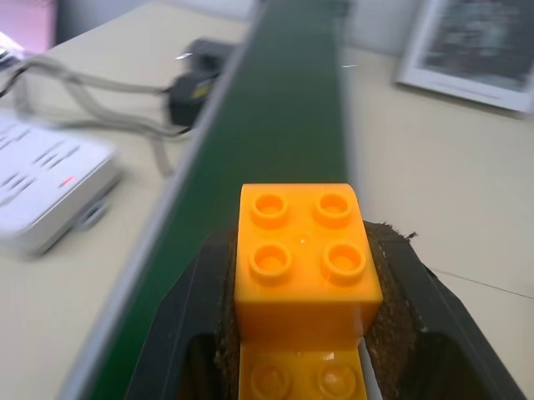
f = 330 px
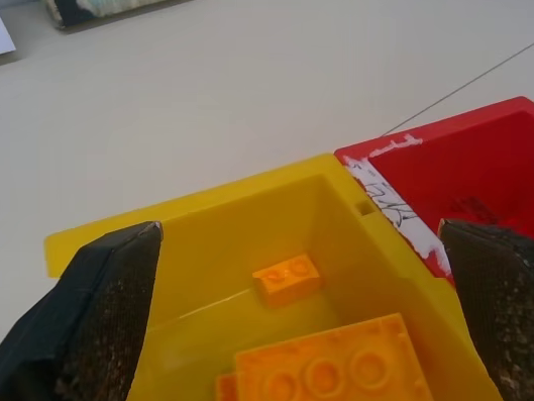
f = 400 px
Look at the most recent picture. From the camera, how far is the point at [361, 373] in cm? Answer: Somewhere near 14.0cm.
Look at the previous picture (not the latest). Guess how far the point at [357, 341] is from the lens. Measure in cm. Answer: I'd say 8.0cm.
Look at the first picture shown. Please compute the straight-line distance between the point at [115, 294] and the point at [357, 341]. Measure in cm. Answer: I get 9.3cm.
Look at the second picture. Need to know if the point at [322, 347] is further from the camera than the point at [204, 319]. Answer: no
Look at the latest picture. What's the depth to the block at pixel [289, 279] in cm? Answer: About 20.0cm from the camera.
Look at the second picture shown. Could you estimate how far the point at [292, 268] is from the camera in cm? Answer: The camera is 20.4cm from the point at [292, 268].
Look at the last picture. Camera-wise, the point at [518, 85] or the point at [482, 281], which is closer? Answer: The point at [482, 281] is closer.
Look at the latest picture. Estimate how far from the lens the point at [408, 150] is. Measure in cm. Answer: Estimated at 18.8cm.
